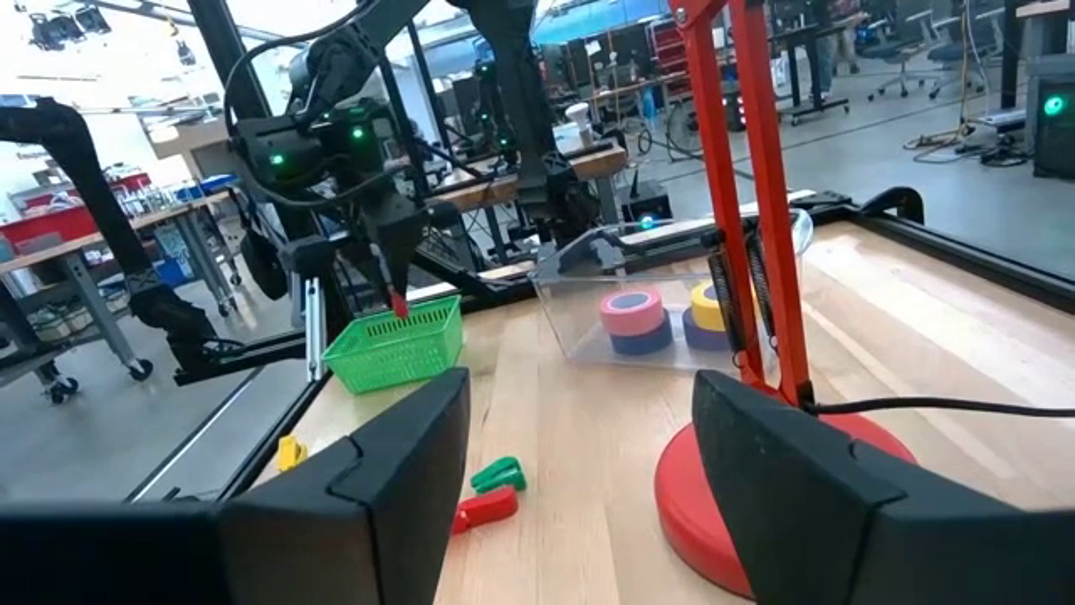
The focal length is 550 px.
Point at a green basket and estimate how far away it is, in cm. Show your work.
Position in the image: (390, 352)
Opposite edges: (326, 363), (461, 331)
Size in pixels = sqrt((461 - 326)^2 + (363 - 331)^2) = 139 px
Physical size: about 15.5 cm
Depth = focal length * physical size / size in pixels = 550 * 15.5 / 139 = 61.3 cm
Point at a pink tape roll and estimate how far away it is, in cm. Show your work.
Position in the image: (632, 310)
Opposite edges: (600, 312), (664, 312)
Size in pixels = 664 - 600 = 64 px
Physical size: about 5.6 cm
Depth = focal length * physical size / size in pixels = 550 * 5.6 / 64 = 48.1 cm
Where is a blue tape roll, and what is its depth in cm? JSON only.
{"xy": [647, 343], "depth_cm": 49.9}
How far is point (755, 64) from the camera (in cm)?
22.4
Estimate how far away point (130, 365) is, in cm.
355.9
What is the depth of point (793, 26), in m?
4.853
